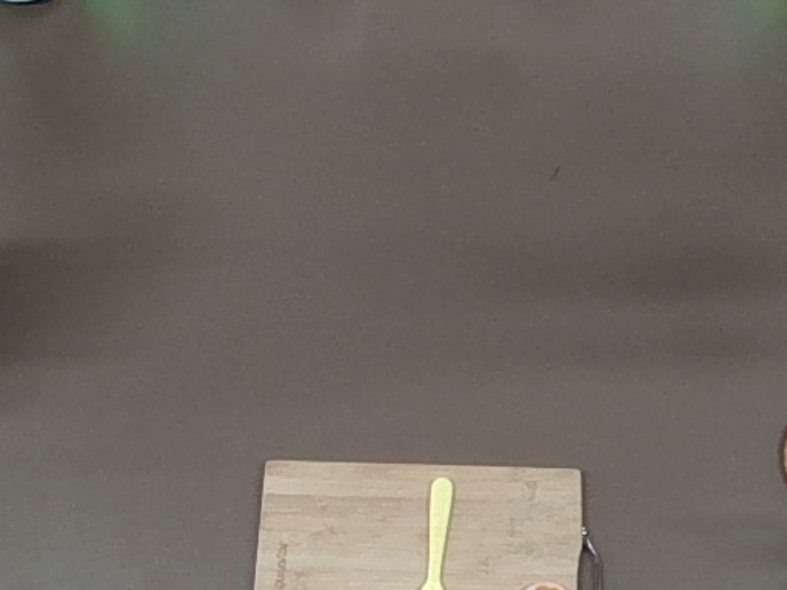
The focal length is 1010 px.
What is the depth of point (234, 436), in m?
1.095
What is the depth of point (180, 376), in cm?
111.8
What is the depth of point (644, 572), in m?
1.031
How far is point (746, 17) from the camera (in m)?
1.267
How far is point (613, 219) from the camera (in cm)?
117.1
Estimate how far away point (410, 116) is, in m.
1.227
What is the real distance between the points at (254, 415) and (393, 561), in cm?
22.1
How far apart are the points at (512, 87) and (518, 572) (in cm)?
57.6
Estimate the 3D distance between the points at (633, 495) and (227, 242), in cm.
53.5
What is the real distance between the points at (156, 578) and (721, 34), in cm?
91.6
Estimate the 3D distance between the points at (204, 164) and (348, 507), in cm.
45.1
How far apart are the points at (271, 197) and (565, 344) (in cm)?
38.2
